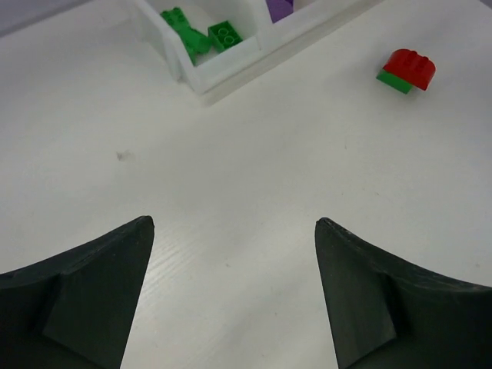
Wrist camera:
gripper lateral delta to the green brick located at (174, 17) (cm) = left 9
lateral gap from the gripper to the green lego located at (224, 38) (cm) = left 2
remaining end effector advance to the green brick located at (174, 17) (cm) = 36
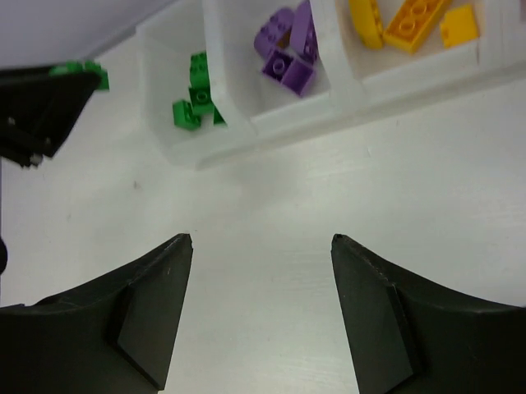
gripper lateral delta to the green brick located at (185, 119) (cm) = left 10
remaining end effector advance to the green brick located at (185, 119) (cm) = 27
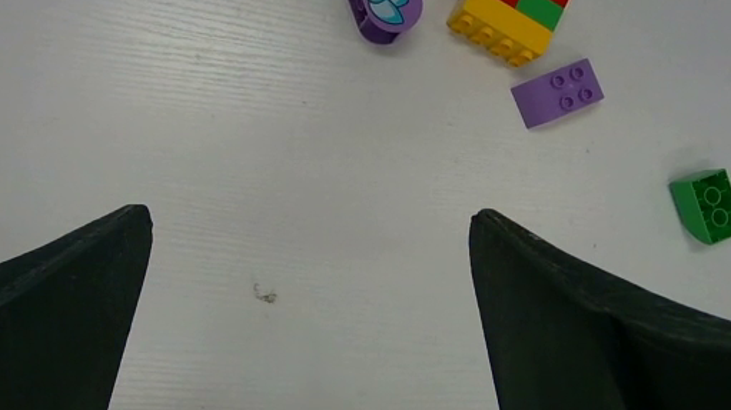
gripper lateral delta to the green lego located at (705, 197) (cm) = right 27
remaining end effector advance to the green lego located at (705, 197) (cm) = 14
